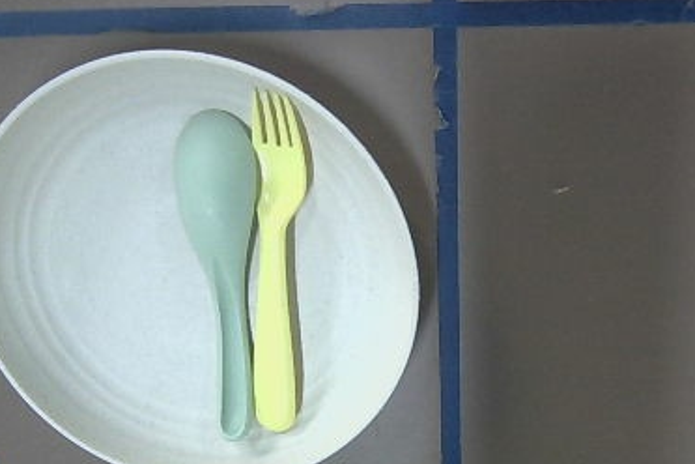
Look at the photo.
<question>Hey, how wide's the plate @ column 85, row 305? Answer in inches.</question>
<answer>around 7.8 inches</answer>
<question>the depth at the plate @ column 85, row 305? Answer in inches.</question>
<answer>around 16.0 inches</answer>
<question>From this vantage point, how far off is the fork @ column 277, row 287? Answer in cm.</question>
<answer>around 39.4 centimeters</answer>
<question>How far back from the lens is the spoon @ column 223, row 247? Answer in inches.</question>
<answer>around 15.0 inches</answer>
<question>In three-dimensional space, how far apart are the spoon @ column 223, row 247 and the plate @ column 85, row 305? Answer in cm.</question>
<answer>around 7.8 centimeters</answer>
